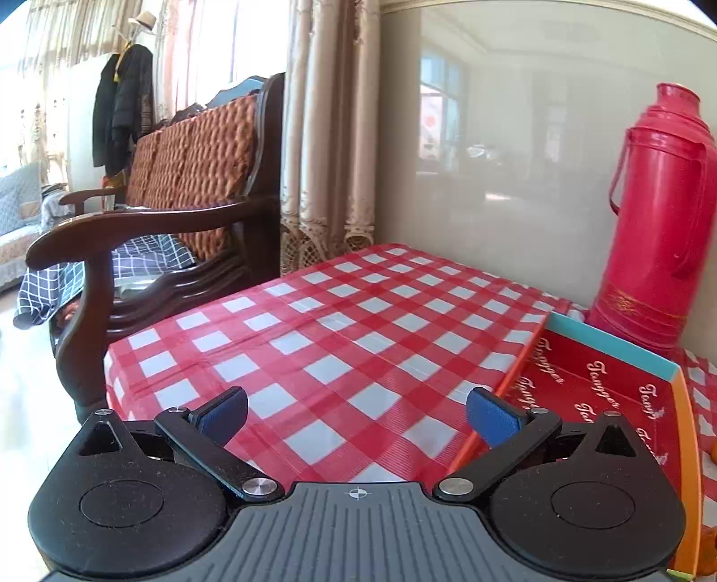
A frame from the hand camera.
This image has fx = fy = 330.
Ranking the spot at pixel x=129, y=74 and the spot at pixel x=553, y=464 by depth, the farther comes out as the spot at pixel x=129, y=74.
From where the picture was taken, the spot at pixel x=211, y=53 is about 109.1 cm away.
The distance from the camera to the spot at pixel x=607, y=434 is 7.4 cm.
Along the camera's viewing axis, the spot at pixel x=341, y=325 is 36.6 cm out.
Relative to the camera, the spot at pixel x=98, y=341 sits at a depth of 52.4 cm.
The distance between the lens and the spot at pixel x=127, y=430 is 7.1 cm.
